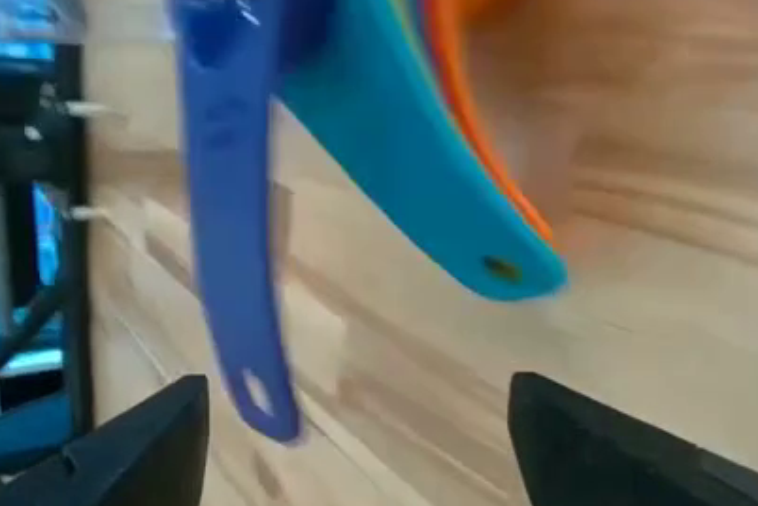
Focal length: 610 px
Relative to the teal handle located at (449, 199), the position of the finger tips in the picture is lower.
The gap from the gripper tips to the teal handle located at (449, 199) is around 46 mm.
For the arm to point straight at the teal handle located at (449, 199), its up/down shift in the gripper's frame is 30 mm up.
